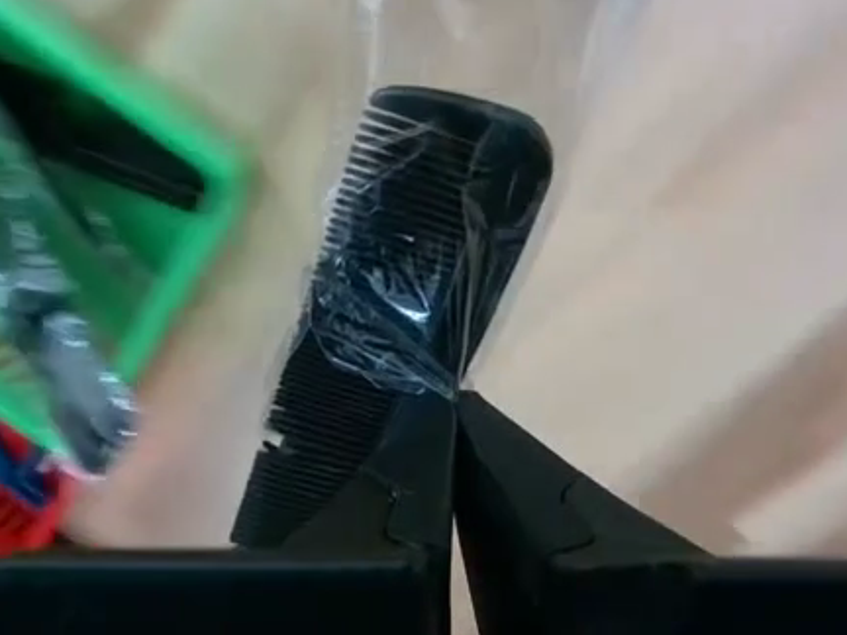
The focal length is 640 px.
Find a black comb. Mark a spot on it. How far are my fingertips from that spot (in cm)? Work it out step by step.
Where the fingertips would meet: at (451, 432), depth ≈ 11.0 cm
Black comb: at (448, 167), depth ≈ 11.2 cm
Forward = object depth - fingertip depth = 11.2 - 11.0 = 0.2 cm
Right of the fingertips ≈ 0.0 cm
Down from the fingertips ≈ -4.6 cm
Distance = √(forward² + right² + down²) = √(0.2² + 0.0² + (-4.6)²) = 4.6 cm
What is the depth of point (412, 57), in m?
0.188
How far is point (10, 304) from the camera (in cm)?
18.5
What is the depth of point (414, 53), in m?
0.187
